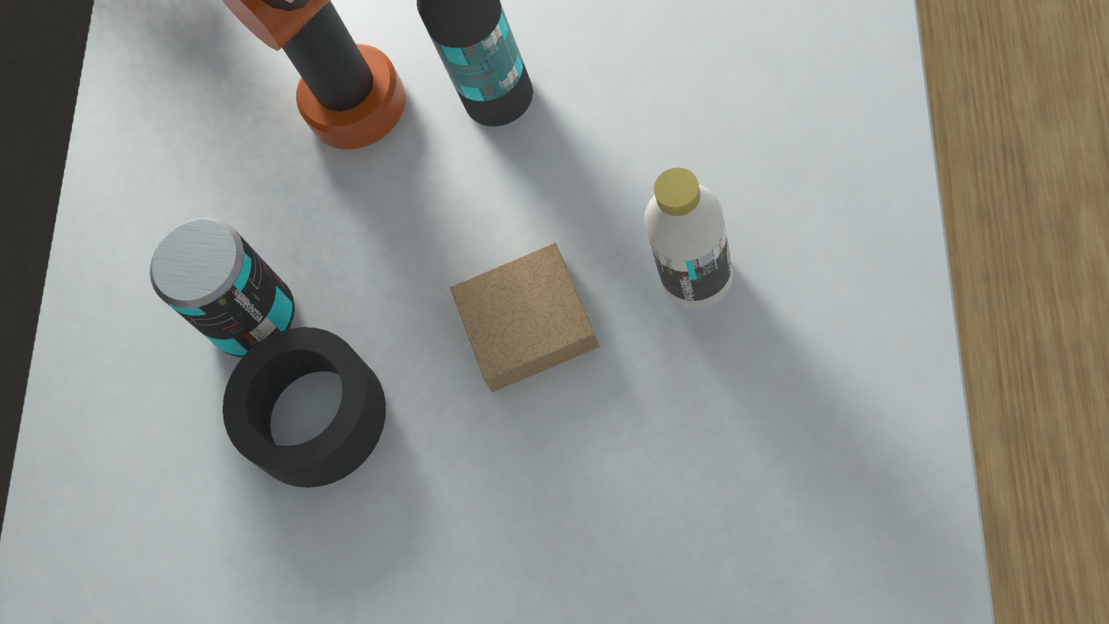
Measure the straight-line distance from the can at (220, 285) to the point at (657, 427). Tell me briefly.
0.335 m or so.
How much distance separates the camera from the bottle at (688, 240)? Tell me briefly.
Approximately 0.897 m.
Can you estimate how far the bottle at (688, 240) is from the box at (524, 317)? Tell me briefly.
They're about 0.157 m apart.
Which object has the greater depth, the point at (228, 13) or the can at (220, 285)? Tell me briefly.
The point at (228, 13), by depth.
Guess how far the box at (524, 317) is from the lens. Tell me briefly.
It's roughly 0.990 m from the lens.
Please report how much more distance separates the camera from the point at (395, 11) than from the point at (724, 390). Tell me briefly.
0.197 m farther.
Please report the distance between the lens and the point at (299, 466). Tell me briefly.
Somewhere near 0.953 m.
depth from camera for the point at (881, 91)
Tell me briefly.
That's 1.034 m.
